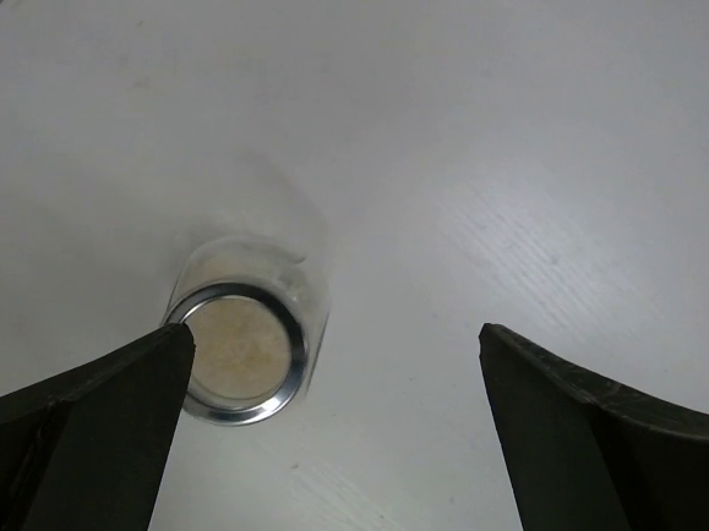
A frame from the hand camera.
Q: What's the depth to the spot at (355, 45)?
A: 31.5cm
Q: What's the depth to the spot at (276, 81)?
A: 31.2cm
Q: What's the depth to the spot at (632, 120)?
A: 33.4cm
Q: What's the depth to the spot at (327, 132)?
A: 31.6cm
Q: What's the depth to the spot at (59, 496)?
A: 8.2cm
